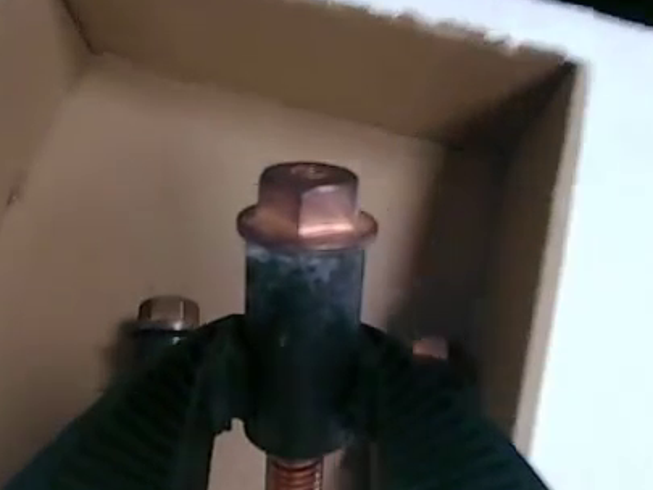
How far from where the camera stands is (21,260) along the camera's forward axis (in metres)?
0.207

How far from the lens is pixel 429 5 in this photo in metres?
0.248

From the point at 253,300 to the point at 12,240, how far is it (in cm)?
12.3

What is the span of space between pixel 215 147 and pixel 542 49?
3.90 inches

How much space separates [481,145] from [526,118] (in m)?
0.021

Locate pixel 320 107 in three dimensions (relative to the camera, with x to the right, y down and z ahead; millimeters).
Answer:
(-2, -43, 225)

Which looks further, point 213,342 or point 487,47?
point 487,47

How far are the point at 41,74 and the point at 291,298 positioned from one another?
0.139m

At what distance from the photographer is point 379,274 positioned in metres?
0.207

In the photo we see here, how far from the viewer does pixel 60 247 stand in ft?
0.683

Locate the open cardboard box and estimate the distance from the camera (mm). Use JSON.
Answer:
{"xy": [521, 253], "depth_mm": 174}

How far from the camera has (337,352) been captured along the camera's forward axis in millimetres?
117

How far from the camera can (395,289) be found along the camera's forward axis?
0.205 meters

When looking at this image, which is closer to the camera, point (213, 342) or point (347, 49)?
point (213, 342)

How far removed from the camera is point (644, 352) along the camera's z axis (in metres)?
0.202

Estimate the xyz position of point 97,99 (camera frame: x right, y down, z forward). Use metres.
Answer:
(-0.072, -0.046, 0.228)

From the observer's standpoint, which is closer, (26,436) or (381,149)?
(26,436)

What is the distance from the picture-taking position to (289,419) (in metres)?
0.120
